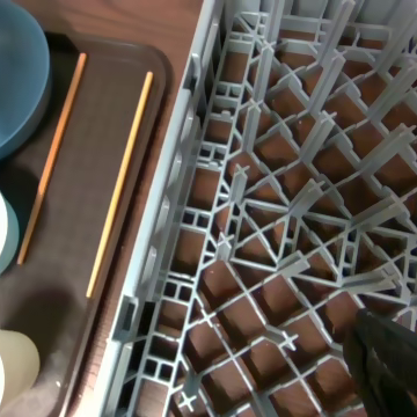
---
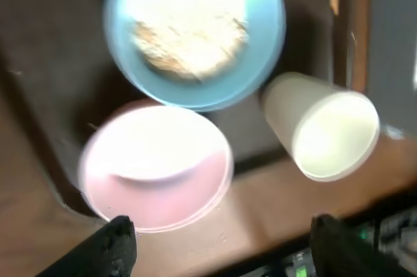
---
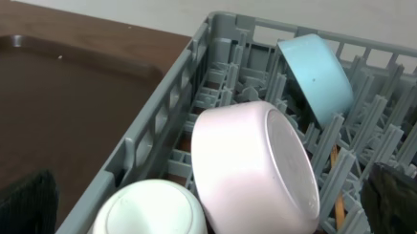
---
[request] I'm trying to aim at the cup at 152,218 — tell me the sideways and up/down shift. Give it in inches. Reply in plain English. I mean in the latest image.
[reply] Shift it 1.1 inches to the left and 2.5 inches down.
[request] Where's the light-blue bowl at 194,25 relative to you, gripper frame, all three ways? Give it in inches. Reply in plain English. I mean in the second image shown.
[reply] 0.8 inches to the left, 1.3 inches up and 7.0 inches forward in the gripper frame.
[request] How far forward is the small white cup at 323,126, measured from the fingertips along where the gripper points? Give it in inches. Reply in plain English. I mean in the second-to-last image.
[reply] Something like 6.8 inches.
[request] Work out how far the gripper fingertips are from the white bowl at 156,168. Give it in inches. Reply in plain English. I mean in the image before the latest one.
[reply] It measures 8.3 inches.
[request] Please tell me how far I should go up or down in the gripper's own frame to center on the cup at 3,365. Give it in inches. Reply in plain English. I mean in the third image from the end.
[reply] 5.7 inches down.
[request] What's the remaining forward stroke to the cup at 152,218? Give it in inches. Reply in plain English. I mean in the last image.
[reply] Something like 1.8 inches.
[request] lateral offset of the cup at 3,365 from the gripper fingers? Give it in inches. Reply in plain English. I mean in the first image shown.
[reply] Roughly 4.4 inches to the left.
